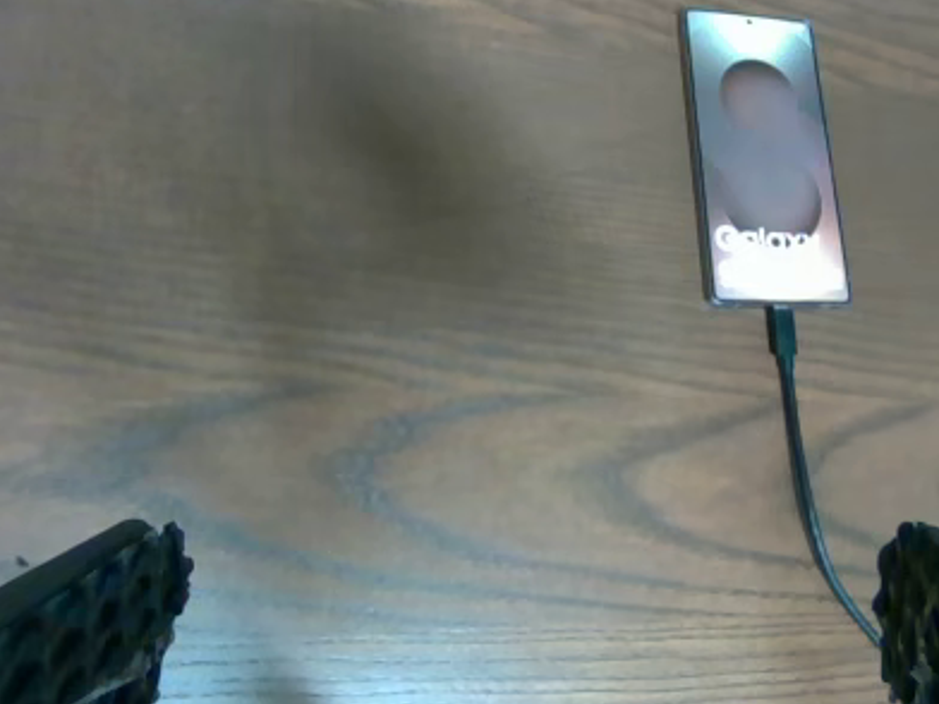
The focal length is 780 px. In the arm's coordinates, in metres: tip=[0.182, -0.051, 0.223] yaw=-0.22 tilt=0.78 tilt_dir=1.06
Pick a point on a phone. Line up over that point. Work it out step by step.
Phone: at (762, 176)
Going straight down, the gripper lands at: (369, 536)
Error right in the picture ≈ 0.188 m
Error up in the picture ≈ 0.181 m
Picture right, in the arm's axes = (cos(yaw), sin(yaw)) = (cos(-0.22), sin(-0.22)) = (0.976, -0.218)
Picture up, in the arm's axes = (-sin(yaw), cos(yaw)) = (0.218, 0.976)
Move = error right × picture right + error up × picture up = 0.188 × (0.976, -0.218) + 0.181 × (0.218, 0.976) = (0.223, 0.136) m
New position = tip + move = (0.182, -0.051) + (0.223, 0.136) = (0.405, 0.085) m
Length of the move = √(0.223² + 0.136²) = 0.261 m
Already lined up (within 0.02 m)? 0.261 ≥ 0.02, so no
